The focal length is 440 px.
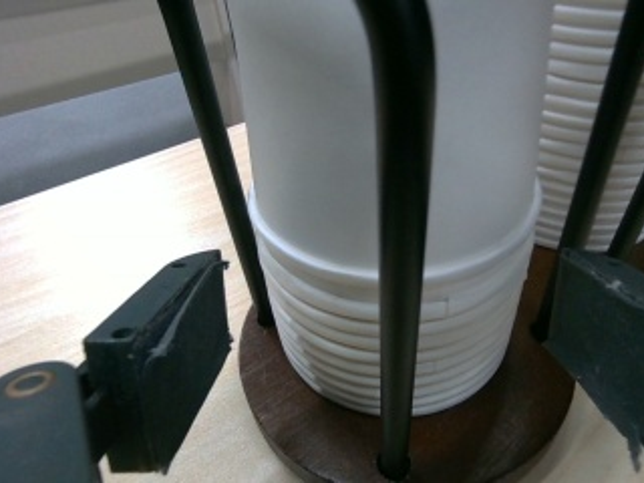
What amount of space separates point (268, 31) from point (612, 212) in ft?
0.45

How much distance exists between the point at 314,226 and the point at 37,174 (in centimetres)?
172.2

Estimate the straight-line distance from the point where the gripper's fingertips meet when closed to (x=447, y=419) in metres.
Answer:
0.04

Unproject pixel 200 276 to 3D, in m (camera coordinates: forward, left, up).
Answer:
(0.083, 0.022, -0.007)

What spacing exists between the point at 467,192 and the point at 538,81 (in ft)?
0.07

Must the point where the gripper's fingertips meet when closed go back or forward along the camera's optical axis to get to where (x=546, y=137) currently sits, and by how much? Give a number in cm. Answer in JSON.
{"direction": "forward", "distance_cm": 2.7}

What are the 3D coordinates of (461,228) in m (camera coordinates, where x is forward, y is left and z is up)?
(0.081, -0.027, 0.002)

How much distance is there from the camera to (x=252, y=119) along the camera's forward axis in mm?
77

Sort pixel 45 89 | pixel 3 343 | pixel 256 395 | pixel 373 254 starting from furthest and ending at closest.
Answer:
pixel 45 89 → pixel 3 343 → pixel 256 395 → pixel 373 254

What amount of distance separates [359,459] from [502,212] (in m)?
0.07

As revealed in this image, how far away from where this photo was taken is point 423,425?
11.5cm

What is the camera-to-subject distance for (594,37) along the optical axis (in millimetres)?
115

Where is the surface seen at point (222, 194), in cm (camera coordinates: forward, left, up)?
(11.5, 2.5, 1.2)

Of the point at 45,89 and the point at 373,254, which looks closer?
the point at 373,254

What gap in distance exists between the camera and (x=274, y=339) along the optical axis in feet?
0.47

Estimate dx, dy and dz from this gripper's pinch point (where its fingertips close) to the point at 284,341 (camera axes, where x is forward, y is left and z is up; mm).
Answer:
(15, 29, -21)

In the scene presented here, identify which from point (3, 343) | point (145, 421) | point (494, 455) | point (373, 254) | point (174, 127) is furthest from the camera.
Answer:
point (174, 127)

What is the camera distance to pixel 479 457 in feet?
0.35

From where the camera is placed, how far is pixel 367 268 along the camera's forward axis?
0.286ft

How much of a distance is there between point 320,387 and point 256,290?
3.5 centimetres

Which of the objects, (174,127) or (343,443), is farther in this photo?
(174,127)

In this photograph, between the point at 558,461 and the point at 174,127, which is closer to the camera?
the point at 558,461

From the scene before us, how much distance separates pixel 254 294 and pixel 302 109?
77mm

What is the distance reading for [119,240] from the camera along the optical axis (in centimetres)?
21.2

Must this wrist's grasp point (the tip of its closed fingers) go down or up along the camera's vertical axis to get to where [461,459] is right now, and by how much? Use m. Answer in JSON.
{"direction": "down", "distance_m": 0.047}

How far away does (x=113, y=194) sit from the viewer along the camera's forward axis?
244 mm

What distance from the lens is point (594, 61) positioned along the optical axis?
11.8 cm
